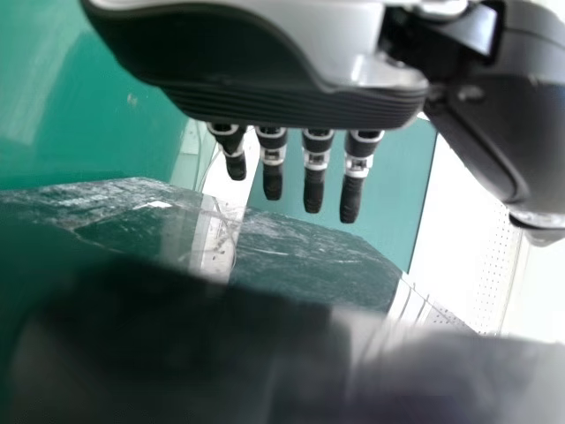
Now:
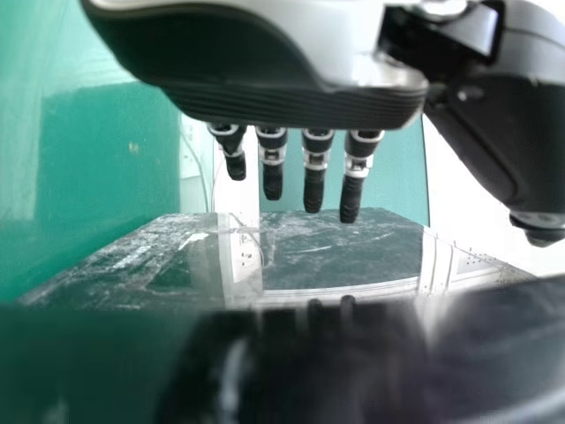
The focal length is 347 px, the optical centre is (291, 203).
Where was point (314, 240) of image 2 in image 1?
[274, 244]
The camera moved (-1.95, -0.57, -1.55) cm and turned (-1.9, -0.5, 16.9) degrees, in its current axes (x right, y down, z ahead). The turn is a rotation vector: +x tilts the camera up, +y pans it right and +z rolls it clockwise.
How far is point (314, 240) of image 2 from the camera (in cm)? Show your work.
Match in image 1: (274, 244)
Lens distortion: small
Corrected for the turn = (274, 244) rotated by (1.9, 0.5, -16.9) degrees = (288, 235)
Shift in x = 288 - 314 = -26 px
Pixels from centre = 288 - 291 = -3 px
Depth = (focal length * move right - pixels from centre * move ahead) / shift = (347 * (-1.95) - (-3) * (-1.55)) / (-26) = (-676.65 - 4.65) / (-26) = -681.3 / (-26) = 26.2 cm
